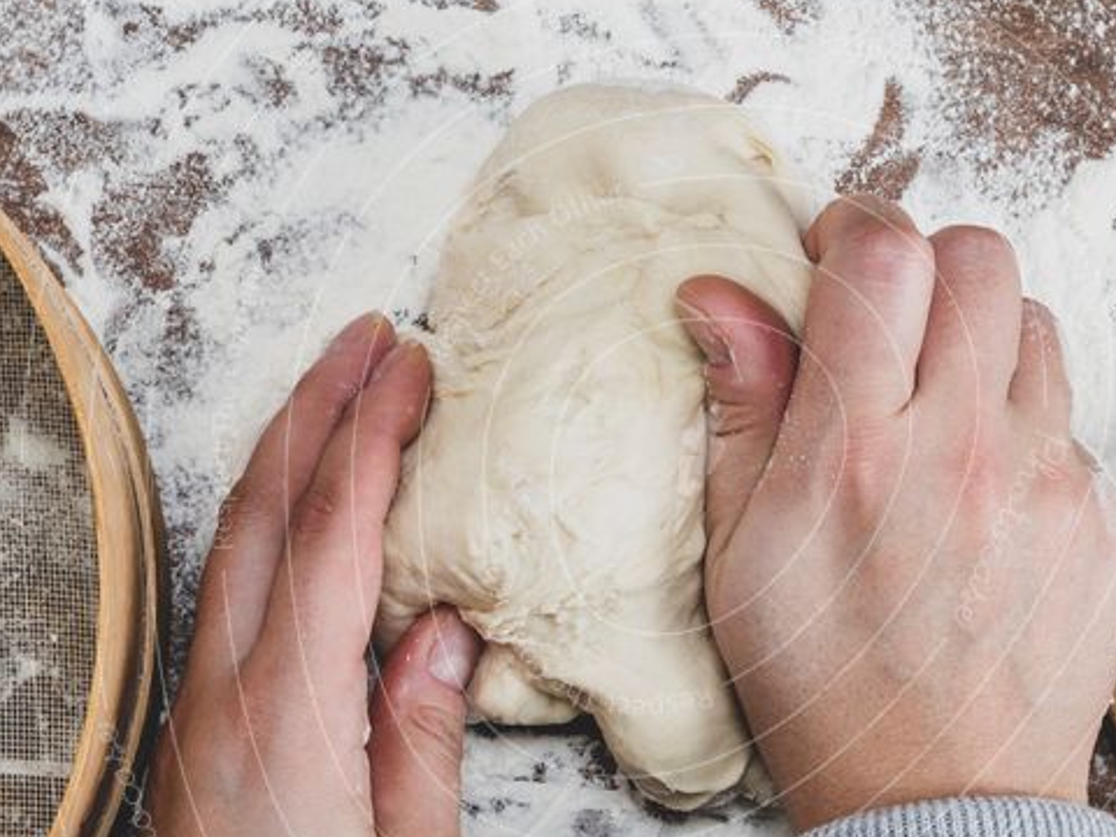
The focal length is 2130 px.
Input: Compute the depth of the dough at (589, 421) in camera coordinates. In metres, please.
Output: 0.43 metres
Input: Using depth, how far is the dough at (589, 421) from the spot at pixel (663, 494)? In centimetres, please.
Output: 2 centimetres
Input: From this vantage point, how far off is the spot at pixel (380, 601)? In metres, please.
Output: 0.45 metres
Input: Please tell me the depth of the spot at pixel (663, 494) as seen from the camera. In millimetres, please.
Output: 436 millimetres
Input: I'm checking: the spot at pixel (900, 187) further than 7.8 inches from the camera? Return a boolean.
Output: true
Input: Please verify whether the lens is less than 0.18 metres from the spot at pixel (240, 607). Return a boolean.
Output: false
